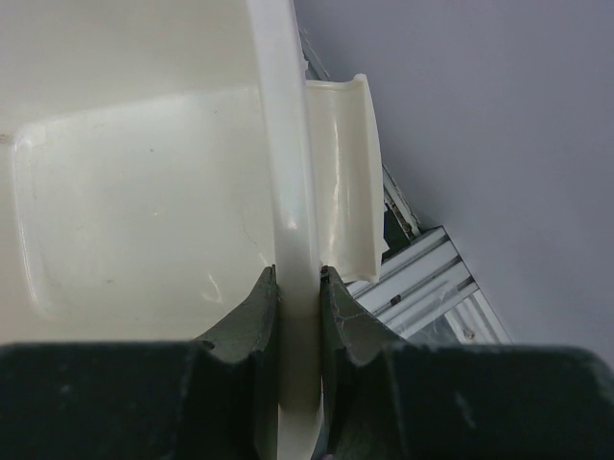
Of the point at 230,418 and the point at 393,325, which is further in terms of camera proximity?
the point at 393,325

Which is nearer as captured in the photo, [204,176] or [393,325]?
[204,176]

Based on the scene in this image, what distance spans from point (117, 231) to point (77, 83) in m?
0.123

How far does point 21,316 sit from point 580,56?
0.485 m

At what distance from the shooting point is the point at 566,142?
0.879ft

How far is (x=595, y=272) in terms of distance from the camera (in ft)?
1.000

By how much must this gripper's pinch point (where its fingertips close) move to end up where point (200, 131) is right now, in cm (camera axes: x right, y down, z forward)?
(-8.6, -9.9, 16.0)

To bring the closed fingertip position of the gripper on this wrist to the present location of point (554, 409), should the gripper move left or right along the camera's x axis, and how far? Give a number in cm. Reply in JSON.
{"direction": "right", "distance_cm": 2.3}

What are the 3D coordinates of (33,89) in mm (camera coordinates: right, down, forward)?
(-218, -113, 295)

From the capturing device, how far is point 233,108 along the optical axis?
303 mm

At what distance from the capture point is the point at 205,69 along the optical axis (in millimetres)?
286

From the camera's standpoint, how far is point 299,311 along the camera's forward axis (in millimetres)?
111

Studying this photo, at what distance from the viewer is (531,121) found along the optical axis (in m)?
0.285

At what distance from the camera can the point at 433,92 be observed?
1.184 ft

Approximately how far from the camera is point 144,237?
0.324 metres

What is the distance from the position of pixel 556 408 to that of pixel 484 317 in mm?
484

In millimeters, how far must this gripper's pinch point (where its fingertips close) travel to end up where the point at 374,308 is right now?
307

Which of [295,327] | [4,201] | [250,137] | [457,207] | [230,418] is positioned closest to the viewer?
[230,418]

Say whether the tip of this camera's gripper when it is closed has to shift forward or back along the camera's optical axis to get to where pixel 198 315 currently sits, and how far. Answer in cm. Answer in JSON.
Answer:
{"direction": "forward", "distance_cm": 17.2}

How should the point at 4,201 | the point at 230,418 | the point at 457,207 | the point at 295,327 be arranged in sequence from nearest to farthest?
the point at 230,418 → the point at 295,327 → the point at 4,201 → the point at 457,207

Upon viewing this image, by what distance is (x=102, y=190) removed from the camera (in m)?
0.324

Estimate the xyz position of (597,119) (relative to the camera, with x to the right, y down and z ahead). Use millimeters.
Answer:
(189, -73, 242)

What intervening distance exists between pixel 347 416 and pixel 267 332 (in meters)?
0.028

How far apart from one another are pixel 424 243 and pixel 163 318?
12.08 inches

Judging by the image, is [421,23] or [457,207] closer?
[421,23]

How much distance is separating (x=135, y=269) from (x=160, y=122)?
130 mm

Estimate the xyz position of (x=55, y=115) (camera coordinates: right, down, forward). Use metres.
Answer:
(-0.215, -0.099, 0.316)
